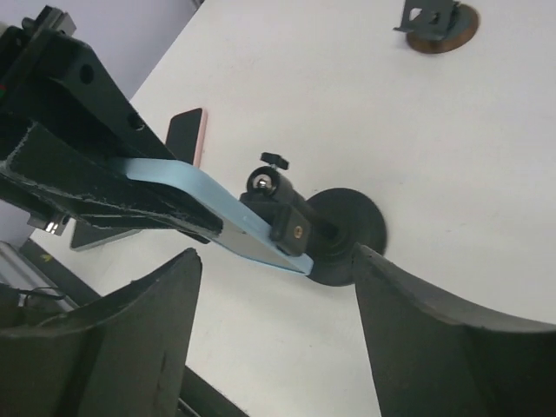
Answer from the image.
In camera coordinates, the spot at (307, 74) has a depth of 546 millimeters.
Measured from the camera, the spot at (327, 170) is 445 millimeters away.
Looking through the camera, the spot at (77, 114) is about 158 millimeters away.
Seen from the camera, the spot at (410, 275) lies at a depth of 105 millimeters.
Of the spot at (350, 201) and the spot at (209, 235), the one in front from the camera's view is the spot at (209, 235).
The image puts the spot at (84, 116) at a depth of 159 millimeters.
